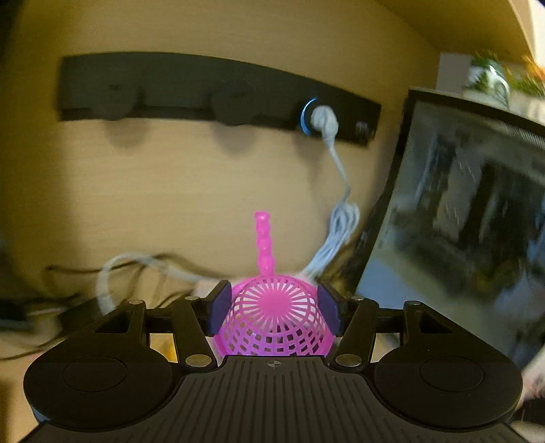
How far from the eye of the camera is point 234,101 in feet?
0.954

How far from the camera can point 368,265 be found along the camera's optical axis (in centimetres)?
44.7

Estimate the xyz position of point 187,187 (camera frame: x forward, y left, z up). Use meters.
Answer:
(0.356, 0.124, 0.054)

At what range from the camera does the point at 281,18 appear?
27.2cm

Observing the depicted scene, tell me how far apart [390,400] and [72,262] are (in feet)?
1.501

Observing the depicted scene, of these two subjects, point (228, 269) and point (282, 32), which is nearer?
point (282, 32)

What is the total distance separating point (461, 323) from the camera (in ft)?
0.860

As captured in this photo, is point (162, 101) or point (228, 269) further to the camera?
point (228, 269)

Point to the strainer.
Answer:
(272, 317)

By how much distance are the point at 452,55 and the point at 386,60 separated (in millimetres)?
235

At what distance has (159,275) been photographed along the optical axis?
0.393 meters

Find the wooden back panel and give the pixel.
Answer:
(170, 191)

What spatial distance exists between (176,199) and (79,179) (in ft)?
0.515

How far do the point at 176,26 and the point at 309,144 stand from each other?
0.271 meters

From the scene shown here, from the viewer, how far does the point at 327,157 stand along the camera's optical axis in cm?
41.6

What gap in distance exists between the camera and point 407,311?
8.3 cm

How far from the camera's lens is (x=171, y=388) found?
4.7 cm

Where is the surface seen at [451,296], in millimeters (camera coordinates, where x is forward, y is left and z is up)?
(288, -257, -105)

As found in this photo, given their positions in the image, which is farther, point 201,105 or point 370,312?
point 201,105

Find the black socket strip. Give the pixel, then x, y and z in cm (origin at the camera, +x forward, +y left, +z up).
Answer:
(191, 92), at (27.8, 10.2, 16.6)
